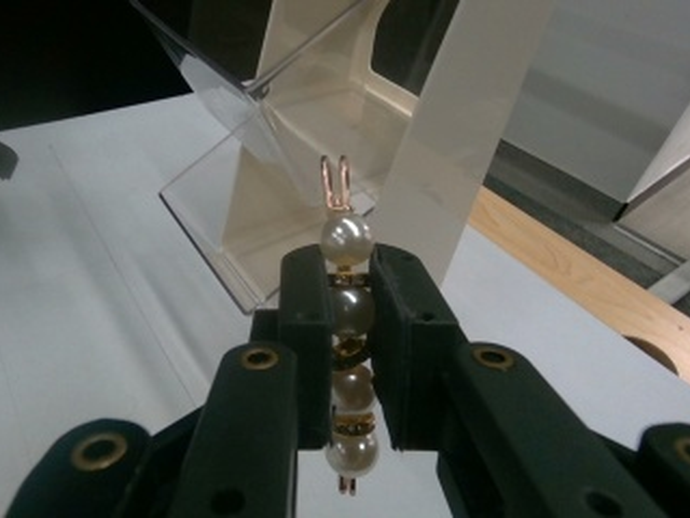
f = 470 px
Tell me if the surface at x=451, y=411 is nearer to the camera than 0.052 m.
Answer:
nope
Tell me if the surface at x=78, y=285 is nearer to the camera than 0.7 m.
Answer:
yep
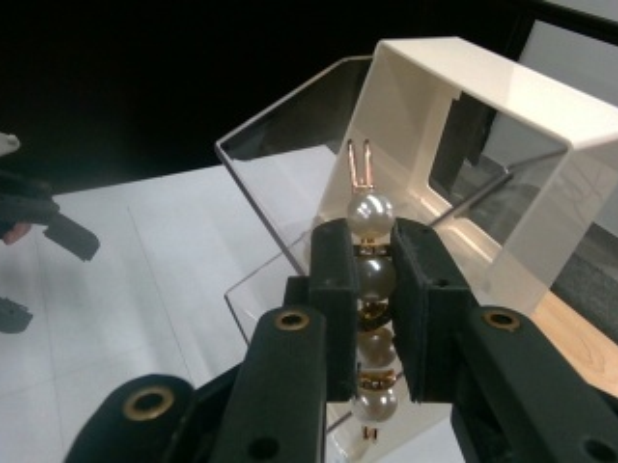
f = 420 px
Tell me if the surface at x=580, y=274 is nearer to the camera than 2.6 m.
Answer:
yep
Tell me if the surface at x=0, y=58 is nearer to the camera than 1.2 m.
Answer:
yep
